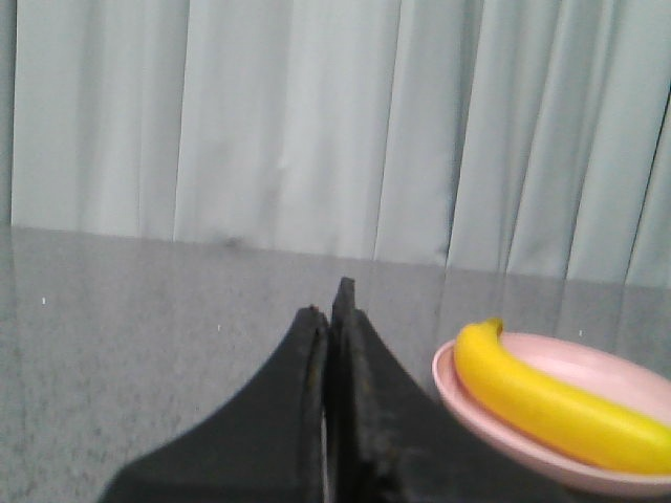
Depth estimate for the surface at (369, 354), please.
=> ~98mm
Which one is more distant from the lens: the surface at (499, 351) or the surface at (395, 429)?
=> the surface at (499, 351)
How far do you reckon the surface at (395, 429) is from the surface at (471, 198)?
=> ~748mm
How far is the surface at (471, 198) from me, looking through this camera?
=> ~788mm
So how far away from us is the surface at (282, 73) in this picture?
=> ~761mm
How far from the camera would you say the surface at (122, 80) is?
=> ~762mm
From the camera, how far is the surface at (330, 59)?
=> ~755mm
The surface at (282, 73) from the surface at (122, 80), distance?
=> ~236mm
